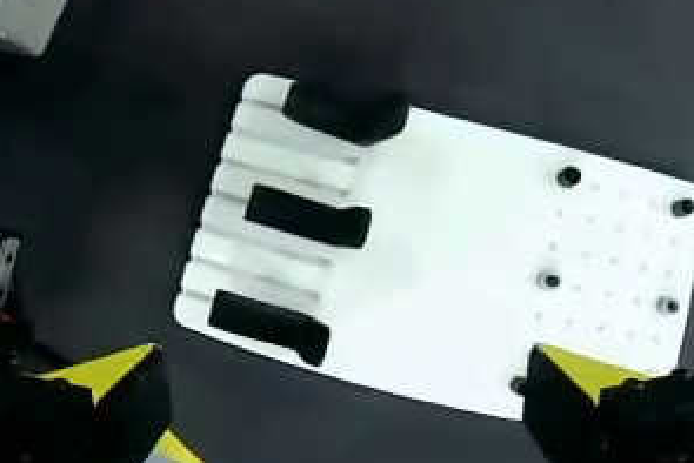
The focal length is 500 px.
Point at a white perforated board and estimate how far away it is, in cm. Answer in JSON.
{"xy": [436, 311], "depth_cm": 25.9}
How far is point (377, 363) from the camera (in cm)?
25.5
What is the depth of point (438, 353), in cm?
25.4
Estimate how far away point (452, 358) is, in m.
0.25
